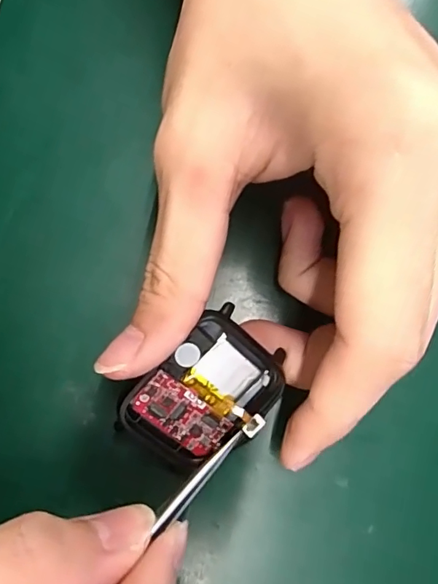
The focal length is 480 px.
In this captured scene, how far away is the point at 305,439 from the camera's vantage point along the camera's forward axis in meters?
0.13

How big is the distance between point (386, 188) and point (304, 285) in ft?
0.19

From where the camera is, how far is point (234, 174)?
12.4 centimetres

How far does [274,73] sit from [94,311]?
9.1cm

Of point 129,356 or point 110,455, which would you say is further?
point 110,455

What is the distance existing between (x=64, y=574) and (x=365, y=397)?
0.257ft

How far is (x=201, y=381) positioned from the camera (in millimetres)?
141

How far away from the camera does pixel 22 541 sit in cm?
10.0

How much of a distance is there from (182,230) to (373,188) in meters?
0.05

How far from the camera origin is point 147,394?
13.7 cm

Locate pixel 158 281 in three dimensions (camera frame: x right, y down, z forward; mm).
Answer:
(-16, -3, 127)

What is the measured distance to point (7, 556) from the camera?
9.8 cm

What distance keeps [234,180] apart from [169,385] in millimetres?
60

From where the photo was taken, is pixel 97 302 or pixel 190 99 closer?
pixel 190 99

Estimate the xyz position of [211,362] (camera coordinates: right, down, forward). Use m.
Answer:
(-0.002, 0.021, 0.140)

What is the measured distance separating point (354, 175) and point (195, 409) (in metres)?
0.08

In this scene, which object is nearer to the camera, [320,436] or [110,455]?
[320,436]

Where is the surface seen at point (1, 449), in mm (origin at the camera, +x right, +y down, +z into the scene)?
(-70, 50, 148)

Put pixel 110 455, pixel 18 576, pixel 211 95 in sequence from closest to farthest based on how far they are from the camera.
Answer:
pixel 18 576 → pixel 211 95 → pixel 110 455

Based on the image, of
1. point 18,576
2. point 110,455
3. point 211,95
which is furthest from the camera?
point 110,455

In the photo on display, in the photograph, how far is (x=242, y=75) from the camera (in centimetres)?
12.0

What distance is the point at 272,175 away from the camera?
130 mm

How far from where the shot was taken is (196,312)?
0.13 meters
